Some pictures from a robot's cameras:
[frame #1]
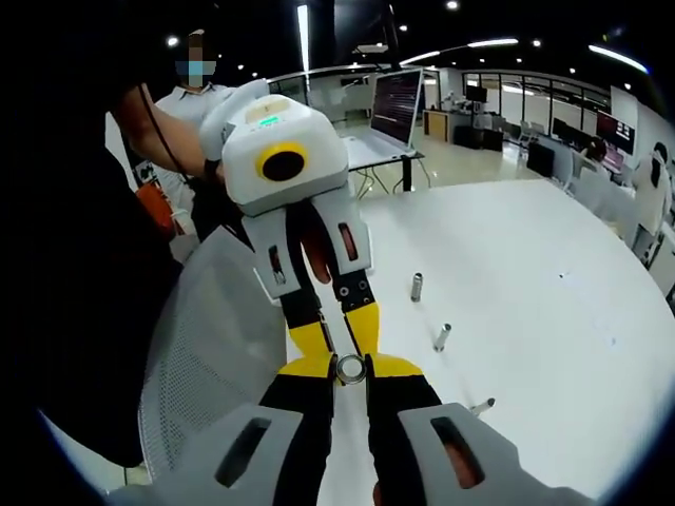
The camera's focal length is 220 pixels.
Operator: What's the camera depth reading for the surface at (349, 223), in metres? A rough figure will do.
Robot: 0.15 metres
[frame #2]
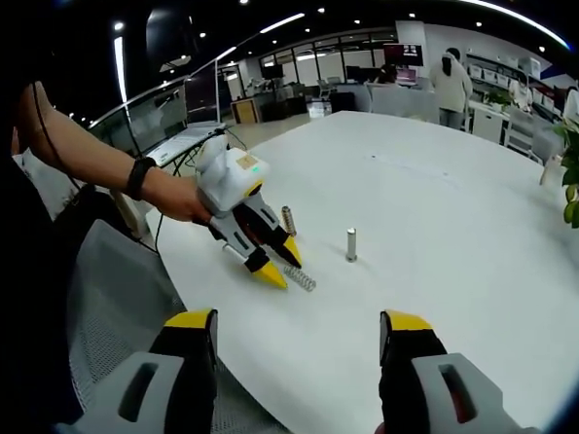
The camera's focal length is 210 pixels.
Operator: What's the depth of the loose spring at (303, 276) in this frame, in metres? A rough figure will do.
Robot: 0.28 metres
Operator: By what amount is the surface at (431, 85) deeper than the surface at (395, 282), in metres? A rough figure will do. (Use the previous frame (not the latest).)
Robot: 3.80 metres
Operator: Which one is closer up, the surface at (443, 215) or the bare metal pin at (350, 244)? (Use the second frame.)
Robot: the bare metal pin at (350, 244)
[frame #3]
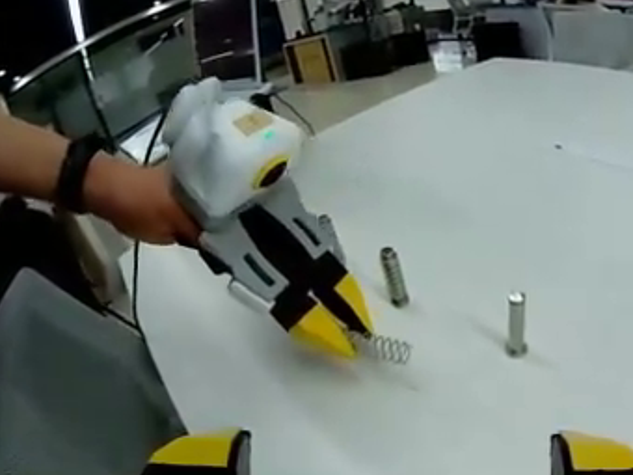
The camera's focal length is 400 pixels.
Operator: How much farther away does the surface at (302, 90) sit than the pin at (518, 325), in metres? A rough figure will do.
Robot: 5.04 metres
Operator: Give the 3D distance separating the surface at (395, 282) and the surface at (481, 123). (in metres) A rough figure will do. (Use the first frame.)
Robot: 5.37 metres
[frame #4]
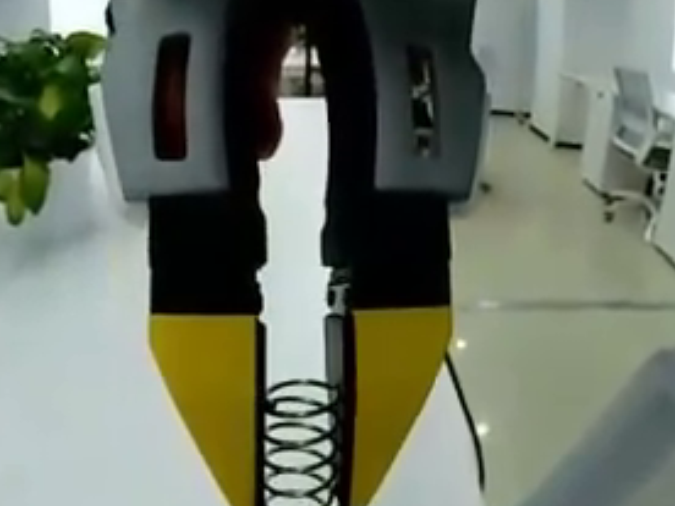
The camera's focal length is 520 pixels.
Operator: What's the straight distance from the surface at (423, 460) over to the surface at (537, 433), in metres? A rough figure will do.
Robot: 1.20 metres
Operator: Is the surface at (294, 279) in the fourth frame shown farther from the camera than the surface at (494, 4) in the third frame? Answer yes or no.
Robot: no
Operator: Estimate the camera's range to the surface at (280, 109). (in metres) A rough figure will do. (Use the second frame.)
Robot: 4.63 metres
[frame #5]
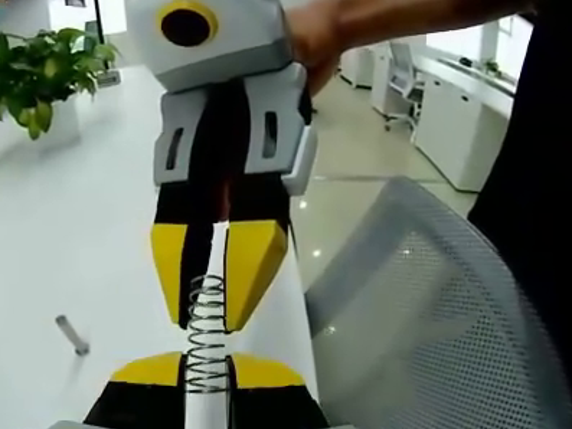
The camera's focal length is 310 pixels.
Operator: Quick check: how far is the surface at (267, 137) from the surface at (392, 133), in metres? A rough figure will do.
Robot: 3.17 metres
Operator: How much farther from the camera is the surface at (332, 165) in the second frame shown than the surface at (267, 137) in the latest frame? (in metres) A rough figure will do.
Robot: 0.41 metres
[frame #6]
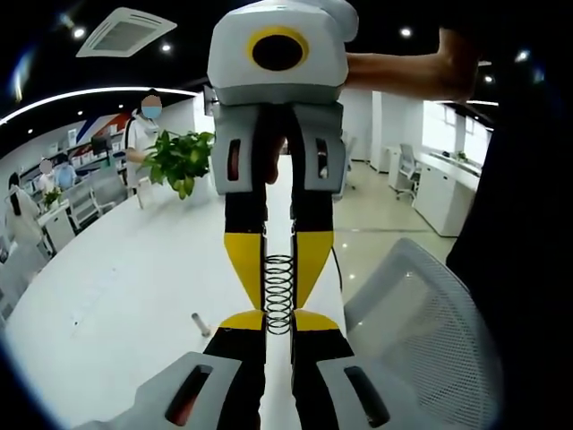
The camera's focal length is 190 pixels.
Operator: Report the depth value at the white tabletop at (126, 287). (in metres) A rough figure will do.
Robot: 0.33 metres
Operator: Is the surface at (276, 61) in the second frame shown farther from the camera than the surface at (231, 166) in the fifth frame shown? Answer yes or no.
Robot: yes
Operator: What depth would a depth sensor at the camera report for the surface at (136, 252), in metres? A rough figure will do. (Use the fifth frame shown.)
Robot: 0.35 metres
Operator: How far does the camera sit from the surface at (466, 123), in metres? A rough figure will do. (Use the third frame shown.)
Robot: 0.65 metres
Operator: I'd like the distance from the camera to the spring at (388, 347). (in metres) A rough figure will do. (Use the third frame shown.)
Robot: 0.30 metres
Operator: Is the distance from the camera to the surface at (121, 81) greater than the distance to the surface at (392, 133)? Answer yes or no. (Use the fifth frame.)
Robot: no
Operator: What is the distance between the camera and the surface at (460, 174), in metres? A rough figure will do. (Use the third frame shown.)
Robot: 0.50 metres
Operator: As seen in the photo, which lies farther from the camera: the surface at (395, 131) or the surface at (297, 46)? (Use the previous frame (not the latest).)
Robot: the surface at (395, 131)
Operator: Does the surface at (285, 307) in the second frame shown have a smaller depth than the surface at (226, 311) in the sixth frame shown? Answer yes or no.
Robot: yes
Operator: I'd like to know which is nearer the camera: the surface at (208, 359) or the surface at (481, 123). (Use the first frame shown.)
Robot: the surface at (208, 359)
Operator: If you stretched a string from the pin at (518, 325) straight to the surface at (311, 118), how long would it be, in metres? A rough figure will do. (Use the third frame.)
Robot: 3.86 metres
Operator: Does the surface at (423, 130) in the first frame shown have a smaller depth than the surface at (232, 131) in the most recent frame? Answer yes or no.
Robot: no
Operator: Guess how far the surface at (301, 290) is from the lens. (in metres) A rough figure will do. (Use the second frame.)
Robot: 0.27 metres
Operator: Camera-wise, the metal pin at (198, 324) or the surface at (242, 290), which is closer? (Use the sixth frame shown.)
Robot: the metal pin at (198, 324)
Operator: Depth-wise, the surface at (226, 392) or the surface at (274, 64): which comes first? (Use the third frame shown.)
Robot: the surface at (226, 392)
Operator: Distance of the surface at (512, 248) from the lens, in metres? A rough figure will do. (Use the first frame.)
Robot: 0.42 metres
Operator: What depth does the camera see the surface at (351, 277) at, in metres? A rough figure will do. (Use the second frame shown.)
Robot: 0.27 metres
